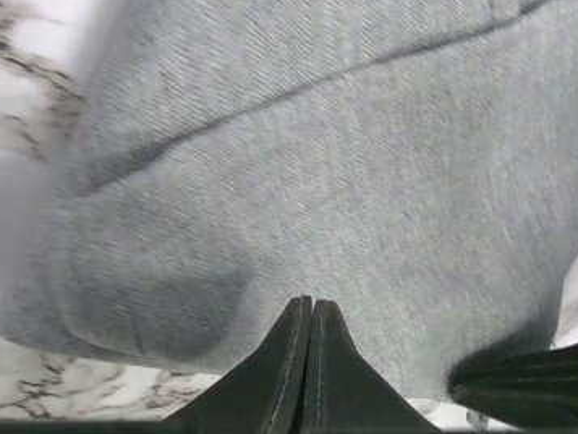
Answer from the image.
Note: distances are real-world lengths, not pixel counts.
How far are the spot at pixel (x=318, y=308) and the spot at pixel (x=321, y=127) from each other? Answer in a sentence. Answer: It's about 6 cm.
How far away does the spot at pixel (x=151, y=298) sit from the point where this was shot? Tell me briefly. Answer: Maybe 16 cm.
Estimate how far from the lens the spot at pixel (x=318, y=308) is. Answer in a sentence. Answer: I'd estimate 14 cm.
Roughly how far is the spot at pixel (x=151, y=298) from the spot at pixel (x=319, y=269) in the actual scene? Answer in a sentence. Answer: It comes to 5 cm.
What's the straight distance from the spot at pixel (x=31, y=302) over to the spot at pixel (x=306, y=151)? Tell me briefly. Answer: 8 cm or so.
Estimate the distance between the camera and the spot at pixel (x=321, y=127). Tell me briefly. Answer: Roughly 17 cm.
the depth at the spot at pixel (x=306, y=151)? Answer in a sentence. Answer: The spot at pixel (x=306, y=151) sits about 17 cm away.
